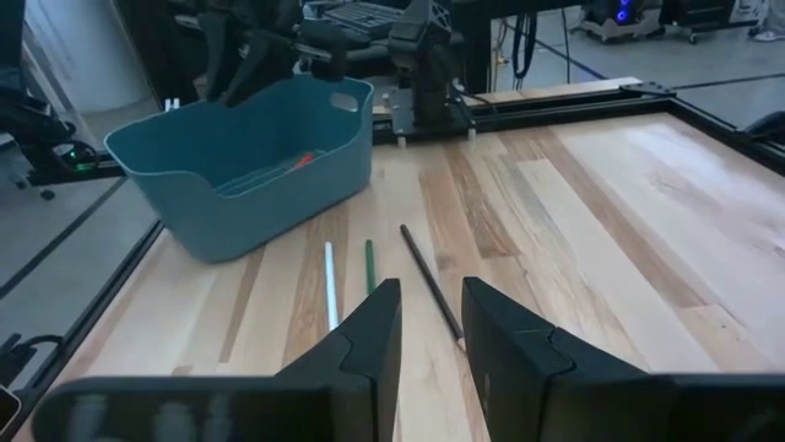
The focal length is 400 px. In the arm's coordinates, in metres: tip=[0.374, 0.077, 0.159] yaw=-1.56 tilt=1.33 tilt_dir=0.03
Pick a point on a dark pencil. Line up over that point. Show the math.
Dark pencil: pixel (423, 269)
Going straight down, the gripper lands: below the picture
Gap right in the picture ≈ 0.005 m
Gap up in the picture ≈ 0.207 m
Picture right, in the arm's axes = (cos(yaw), sin(yaw)) = (cos(-1.56), sin(-1.56)) = (0.011, -1.000)
Picture up, in the arm's axes = (-sin(yaw), cos(yaw)) = (1.000, 0.011)
Move = gap right × picture right + gap up × picture up = 0.005 × (0.011, -1.000) + 0.207 × (1.000, 0.011) = (0.207, -0.003) m
Target = tip + move = (0.374, 0.077) + (0.207, -0.003) = (0.581, 0.074) m
Length of the move = √(0.207² + (-0.003)²) = 0.207 m
Already lined up (within 0.02 m)? 0.207 ≥ 0.02, so no
